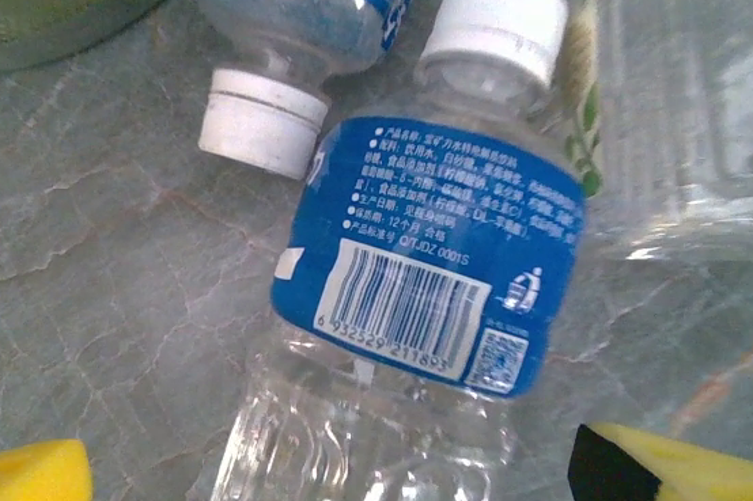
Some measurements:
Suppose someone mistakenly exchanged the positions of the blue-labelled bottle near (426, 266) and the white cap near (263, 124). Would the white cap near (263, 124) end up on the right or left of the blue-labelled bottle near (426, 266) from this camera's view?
Right.
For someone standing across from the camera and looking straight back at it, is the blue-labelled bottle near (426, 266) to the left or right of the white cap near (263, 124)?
Left.
